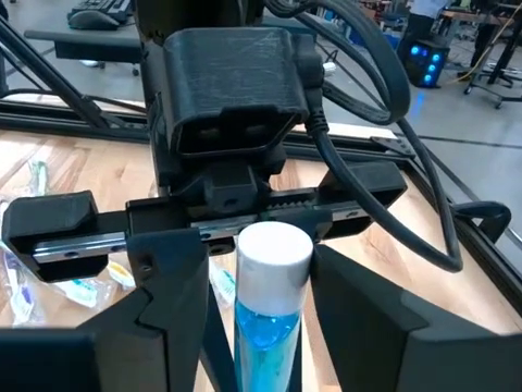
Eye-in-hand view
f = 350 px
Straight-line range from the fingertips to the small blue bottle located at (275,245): 8 millimeters.
